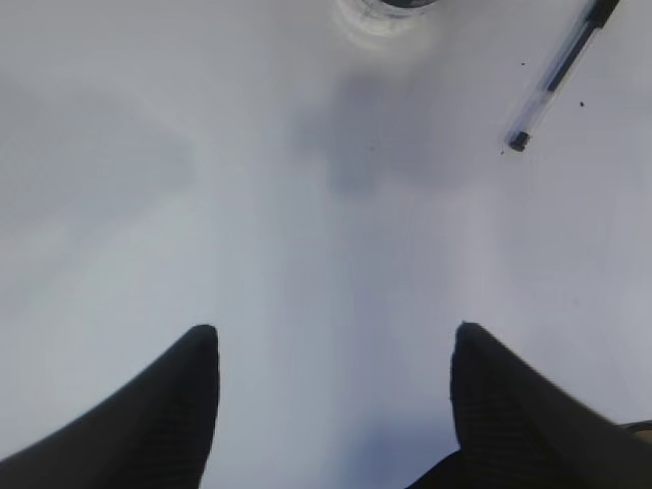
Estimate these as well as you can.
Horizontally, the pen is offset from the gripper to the right.
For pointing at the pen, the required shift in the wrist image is up.
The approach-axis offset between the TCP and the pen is twenty-one centimetres.
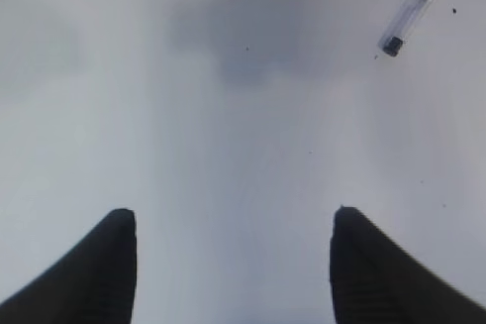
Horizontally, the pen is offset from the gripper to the right.
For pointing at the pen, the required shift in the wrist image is up.
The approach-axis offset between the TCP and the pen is nineteen centimetres.
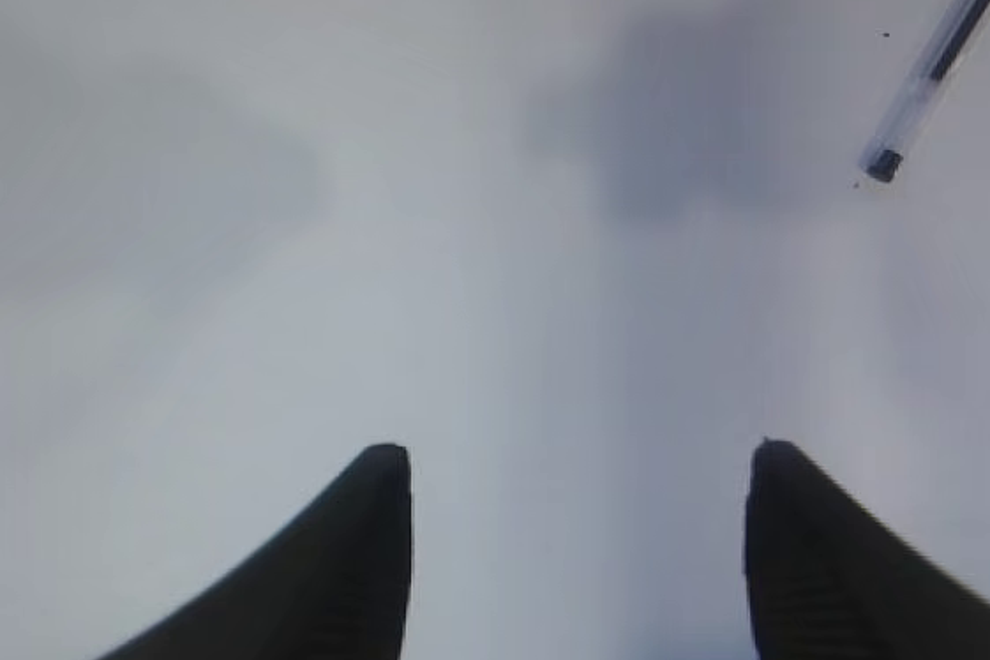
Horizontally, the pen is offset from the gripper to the right.
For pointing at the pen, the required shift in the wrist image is up.
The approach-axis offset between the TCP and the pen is nineteen centimetres.
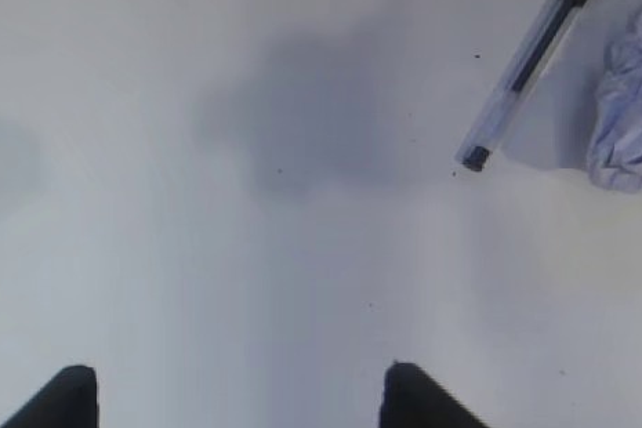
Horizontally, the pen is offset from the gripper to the right.
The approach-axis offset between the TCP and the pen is nineteen centimetres.
